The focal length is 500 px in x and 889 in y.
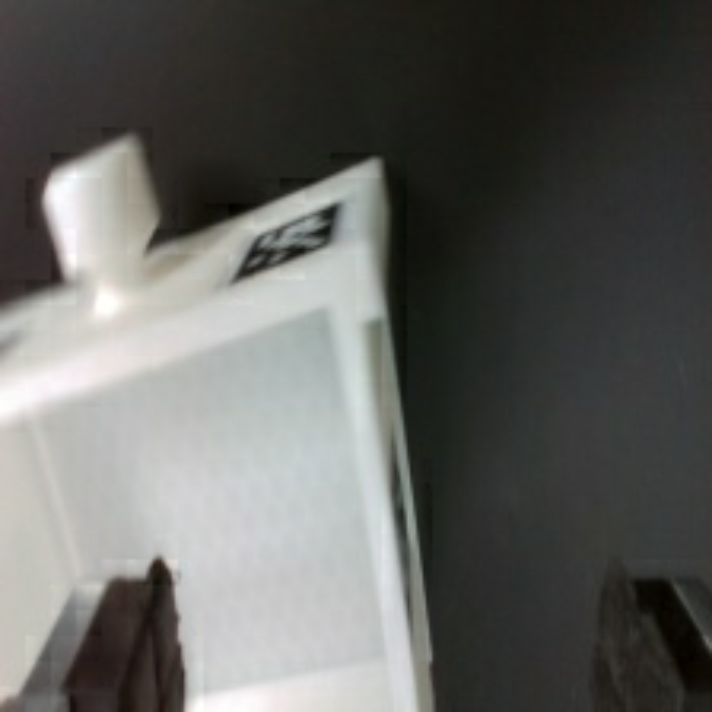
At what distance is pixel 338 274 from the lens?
8.3 cm

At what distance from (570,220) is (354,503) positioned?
6.9 cm

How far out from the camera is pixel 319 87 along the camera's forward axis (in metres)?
0.119

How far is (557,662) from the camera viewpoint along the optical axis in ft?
0.479

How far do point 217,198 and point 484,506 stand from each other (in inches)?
3.32

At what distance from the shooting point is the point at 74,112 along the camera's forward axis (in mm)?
125

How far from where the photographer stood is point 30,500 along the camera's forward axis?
14.8 cm

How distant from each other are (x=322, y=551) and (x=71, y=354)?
73 millimetres

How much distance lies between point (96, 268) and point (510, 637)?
0.393 ft

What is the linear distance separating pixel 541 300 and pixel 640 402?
0.030 m

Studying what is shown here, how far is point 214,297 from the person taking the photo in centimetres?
8.9

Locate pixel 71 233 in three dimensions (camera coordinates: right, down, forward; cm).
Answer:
(-5.7, -1.3, 9.9)

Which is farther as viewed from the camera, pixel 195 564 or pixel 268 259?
pixel 195 564

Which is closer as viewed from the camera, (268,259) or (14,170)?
(268,259)

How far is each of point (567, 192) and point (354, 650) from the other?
0.304 feet

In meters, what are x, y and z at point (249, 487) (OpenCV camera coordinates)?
(-0.031, 0.022, 0.141)

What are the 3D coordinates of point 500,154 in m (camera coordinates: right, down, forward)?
(0.033, -0.026, 0.118)

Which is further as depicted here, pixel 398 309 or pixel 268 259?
pixel 398 309

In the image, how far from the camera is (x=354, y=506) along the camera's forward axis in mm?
140

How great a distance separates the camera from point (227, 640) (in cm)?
15.3

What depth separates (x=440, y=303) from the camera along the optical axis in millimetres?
127
